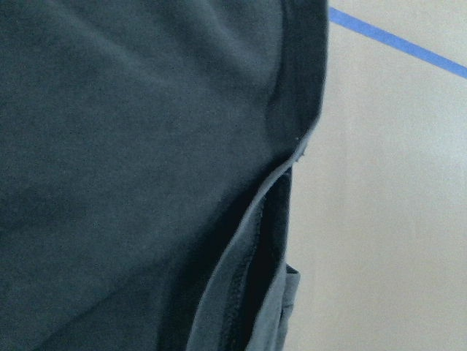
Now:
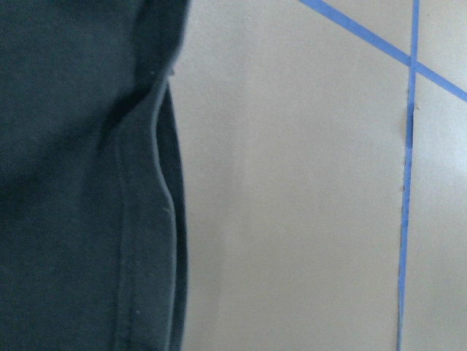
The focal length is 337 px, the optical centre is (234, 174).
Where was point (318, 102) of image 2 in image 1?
[408, 136]
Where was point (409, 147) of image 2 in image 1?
out of view
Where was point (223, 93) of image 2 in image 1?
[330, 139]
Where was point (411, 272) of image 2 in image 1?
out of view
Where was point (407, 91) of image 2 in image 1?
out of view
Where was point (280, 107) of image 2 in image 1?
[376, 145]
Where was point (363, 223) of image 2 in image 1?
[454, 244]
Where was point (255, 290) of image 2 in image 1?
[366, 313]
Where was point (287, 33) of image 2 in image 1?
[378, 77]
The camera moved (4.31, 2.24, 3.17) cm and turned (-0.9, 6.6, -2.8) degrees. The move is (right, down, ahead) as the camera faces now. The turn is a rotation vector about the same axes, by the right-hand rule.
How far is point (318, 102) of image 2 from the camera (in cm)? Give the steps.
Match in image 1: (408, 136)
Lens distortion: small
Corrected for the turn = (408, 136) rotated by (0.9, -6.6, 2.8) degrees = (363, 140)
Shift in x = 363 - 318 = 45 px
Pixels from centre = 363 - 234 = 129 px
Depth = (focal length * move right - pixels from centre * move ahead) / shift = (337 * 4.31 - 129 * 3.17) / 45 = (1452.47 - 408.93) / 45 = 1043.54 / 45 = 23.2 cm
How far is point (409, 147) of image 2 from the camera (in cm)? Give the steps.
Match in image 1: out of view, so can't triangulate
Depth by eye ~ 29.1 cm
